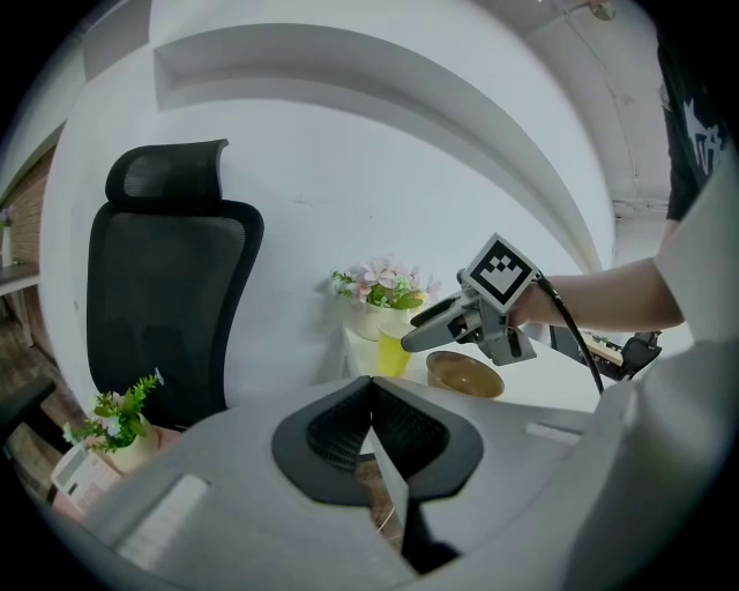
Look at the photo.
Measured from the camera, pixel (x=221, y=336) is 27.4 cm away.
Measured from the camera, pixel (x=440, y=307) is 26.6 cm away.
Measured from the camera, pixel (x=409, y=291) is 35.3 cm away.
